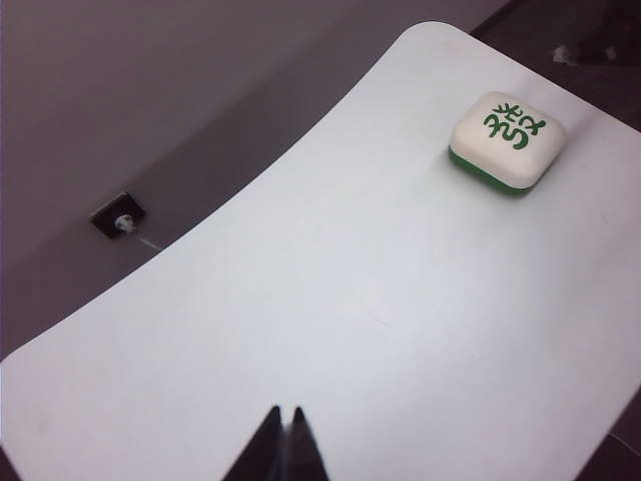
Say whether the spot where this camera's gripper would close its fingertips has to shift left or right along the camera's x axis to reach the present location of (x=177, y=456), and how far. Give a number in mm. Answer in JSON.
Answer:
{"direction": "left", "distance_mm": 130}

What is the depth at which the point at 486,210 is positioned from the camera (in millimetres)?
509

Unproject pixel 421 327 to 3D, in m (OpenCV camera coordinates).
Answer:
(0.093, 0.086, 0.459)

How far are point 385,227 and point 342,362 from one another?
0.156m

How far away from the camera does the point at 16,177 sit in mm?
705

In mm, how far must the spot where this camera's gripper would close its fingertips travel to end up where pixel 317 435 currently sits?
356

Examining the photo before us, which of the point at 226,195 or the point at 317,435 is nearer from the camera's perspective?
the point at 317,435

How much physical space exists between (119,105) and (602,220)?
715 mm

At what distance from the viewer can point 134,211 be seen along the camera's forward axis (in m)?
0.923

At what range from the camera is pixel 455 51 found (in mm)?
613

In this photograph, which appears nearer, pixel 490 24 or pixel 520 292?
pixel 520 292

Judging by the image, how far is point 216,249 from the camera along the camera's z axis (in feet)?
1.683

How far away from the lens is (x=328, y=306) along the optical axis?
47.6cm

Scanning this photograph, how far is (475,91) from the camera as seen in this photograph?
22.91 inches

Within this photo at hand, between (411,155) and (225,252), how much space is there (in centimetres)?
24.7

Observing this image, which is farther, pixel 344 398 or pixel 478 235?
pixel 478 235

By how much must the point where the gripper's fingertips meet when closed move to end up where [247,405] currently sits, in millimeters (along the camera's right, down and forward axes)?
(-69, 119, 343)

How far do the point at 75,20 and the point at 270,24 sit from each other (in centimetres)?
35.3

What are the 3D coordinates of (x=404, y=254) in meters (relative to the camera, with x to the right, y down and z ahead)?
(0.082, 0.013, 0.495)

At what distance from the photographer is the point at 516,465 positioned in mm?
398

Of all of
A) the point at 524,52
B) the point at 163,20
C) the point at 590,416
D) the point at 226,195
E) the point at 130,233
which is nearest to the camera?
the point at 590,416

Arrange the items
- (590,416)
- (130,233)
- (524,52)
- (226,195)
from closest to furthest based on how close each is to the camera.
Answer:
(590,416), (130,233), (226,195), (524,52)

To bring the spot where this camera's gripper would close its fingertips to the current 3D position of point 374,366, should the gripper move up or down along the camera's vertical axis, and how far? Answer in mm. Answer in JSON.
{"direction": "down", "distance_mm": 84}

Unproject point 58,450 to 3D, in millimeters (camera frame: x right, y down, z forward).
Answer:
(-255, 197, 430)

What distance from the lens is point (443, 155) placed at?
0.546 m

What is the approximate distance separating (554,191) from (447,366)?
236mm

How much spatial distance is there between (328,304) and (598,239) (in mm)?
295
